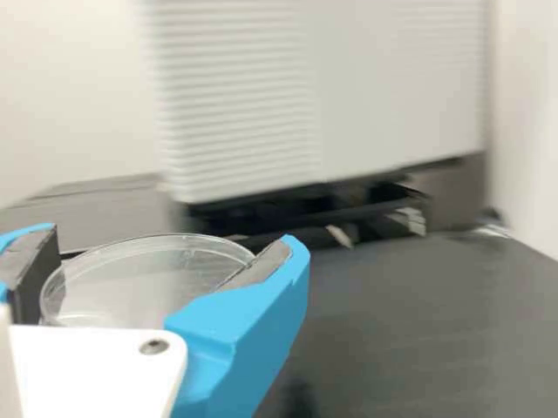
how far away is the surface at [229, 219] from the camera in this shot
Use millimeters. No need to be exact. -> I'd say 423 mm.
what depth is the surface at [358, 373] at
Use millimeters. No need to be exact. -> Close to 164 mm.
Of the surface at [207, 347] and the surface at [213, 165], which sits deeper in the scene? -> The farther one is the surface at [213, 165].
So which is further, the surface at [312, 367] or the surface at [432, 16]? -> The surface at [432, 16] is the farther one.
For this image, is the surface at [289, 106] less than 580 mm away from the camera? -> yes
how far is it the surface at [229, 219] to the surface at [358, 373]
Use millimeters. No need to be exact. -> I'd say 279 mm.
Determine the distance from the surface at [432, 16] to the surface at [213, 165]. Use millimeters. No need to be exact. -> 229 mm or so.
